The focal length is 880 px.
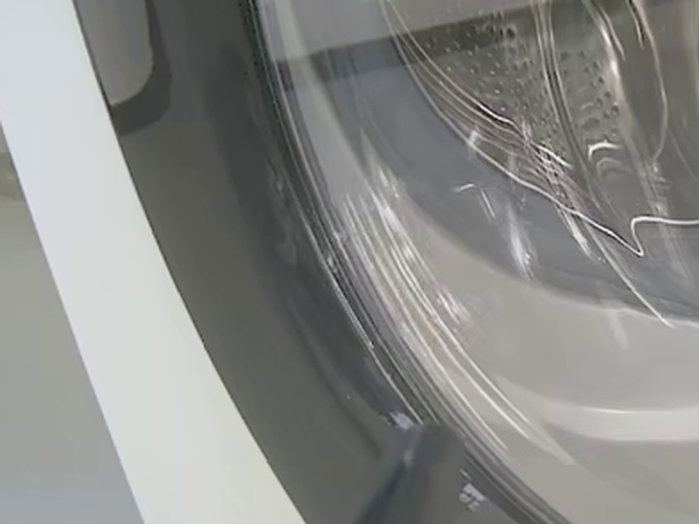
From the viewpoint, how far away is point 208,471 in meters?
0.518

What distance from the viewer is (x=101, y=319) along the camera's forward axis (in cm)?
48.2

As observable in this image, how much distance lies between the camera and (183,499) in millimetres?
535

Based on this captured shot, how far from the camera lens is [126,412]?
1.670 ft
